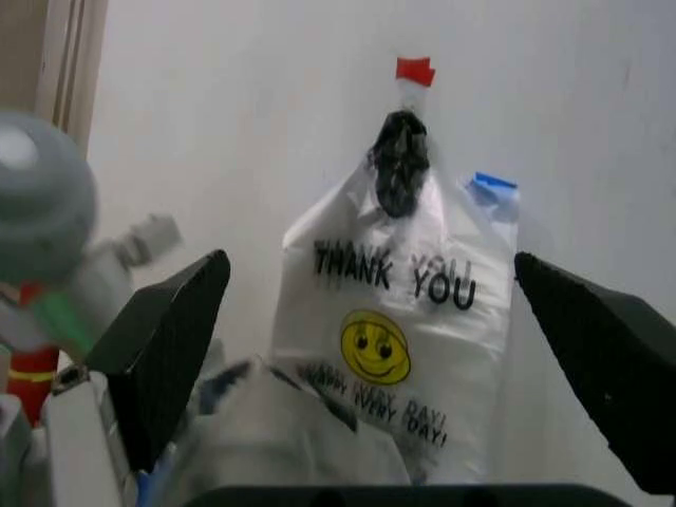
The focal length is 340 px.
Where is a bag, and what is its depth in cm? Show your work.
Location: (393, 316)
Edge pixels: (282, 281), (510, 308)
Size in the image = √((510 - 282)² + (308 - 281)²) = 230 px
Actual size ≈ 28.4 cm
Depth = focal length · actual size / size in the image = 340 · 28.4 / 230 = 42.0 cm
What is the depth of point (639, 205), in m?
0.40
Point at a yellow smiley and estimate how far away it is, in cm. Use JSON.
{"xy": [374, 348], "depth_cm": 46.7}
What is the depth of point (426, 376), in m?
0.43
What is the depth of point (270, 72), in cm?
62.2
